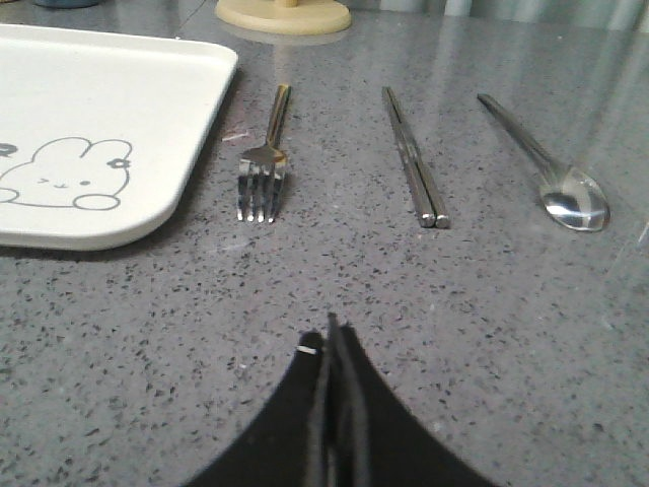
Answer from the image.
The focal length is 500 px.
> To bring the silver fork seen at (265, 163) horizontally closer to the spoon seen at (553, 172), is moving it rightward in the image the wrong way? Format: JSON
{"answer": "no"}
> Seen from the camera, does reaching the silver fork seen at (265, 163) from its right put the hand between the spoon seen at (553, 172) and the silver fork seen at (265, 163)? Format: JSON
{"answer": "yes"}
